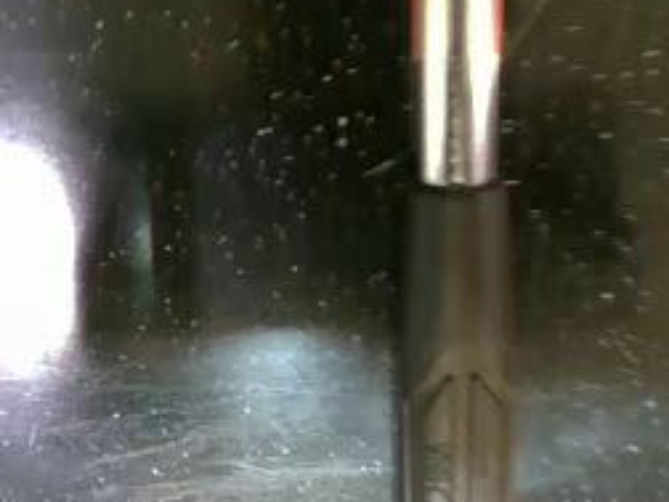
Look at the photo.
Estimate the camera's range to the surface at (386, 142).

Roughly 121 mm.

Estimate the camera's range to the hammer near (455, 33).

Roughly 110 mm.

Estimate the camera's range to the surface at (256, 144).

Roughly 121 mm.

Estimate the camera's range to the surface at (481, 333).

Roughly 120 mm.

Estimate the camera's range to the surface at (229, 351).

Roughly 132 mm.

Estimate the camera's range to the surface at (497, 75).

Roughly 115 mm.

